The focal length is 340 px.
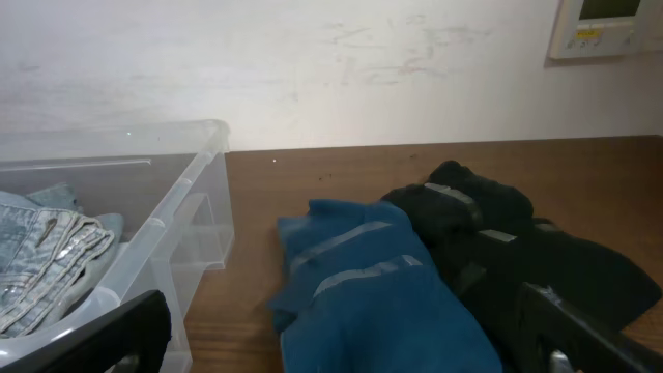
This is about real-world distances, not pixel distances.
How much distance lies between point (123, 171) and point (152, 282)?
0.25m

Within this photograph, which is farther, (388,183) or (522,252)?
(388,183)

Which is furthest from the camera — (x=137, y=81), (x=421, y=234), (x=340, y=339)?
(x=137, y=81)

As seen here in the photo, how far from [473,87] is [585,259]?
36.7 centimetres

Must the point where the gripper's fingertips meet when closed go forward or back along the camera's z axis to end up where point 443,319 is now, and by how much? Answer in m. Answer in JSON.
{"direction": "forward", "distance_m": 0.099}

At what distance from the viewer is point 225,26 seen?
1.748 ft

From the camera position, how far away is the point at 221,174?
360 millimetres

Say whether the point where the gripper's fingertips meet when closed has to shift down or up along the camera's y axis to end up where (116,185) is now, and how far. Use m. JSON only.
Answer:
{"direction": "up", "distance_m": 0.034}

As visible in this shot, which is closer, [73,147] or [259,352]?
[259,352]

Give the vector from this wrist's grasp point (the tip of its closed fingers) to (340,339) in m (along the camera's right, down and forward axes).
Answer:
(0.007, 0.054, 0.099)

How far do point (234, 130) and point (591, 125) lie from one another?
2.106 feet

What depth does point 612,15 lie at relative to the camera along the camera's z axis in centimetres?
49.7

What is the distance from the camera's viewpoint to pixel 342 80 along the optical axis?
568mm

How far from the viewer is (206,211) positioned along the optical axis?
0.32 meters

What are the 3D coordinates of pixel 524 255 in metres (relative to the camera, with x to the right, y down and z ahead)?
(0.161, 0.058, 0.274)

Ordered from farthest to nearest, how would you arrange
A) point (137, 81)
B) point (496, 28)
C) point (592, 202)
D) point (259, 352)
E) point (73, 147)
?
point (137, 81)
point (496, 28)
point (592, 202)
point (73, 147)
point (259, 352)

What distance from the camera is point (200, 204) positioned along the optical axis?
299 mm

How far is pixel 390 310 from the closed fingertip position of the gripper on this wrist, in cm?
12.0

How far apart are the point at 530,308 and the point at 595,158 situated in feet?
1.96

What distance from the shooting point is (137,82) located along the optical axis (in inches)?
22.92

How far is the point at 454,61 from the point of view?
547mm

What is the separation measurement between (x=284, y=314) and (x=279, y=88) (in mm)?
424

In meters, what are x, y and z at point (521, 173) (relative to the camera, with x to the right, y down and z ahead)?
(0.292, -0.018, 0.506)

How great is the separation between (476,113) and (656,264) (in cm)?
33.4

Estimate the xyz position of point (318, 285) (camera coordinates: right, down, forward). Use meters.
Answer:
(-0.007, 0.072, 0.243)

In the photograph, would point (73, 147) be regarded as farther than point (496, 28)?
No

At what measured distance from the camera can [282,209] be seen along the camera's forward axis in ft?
1.49
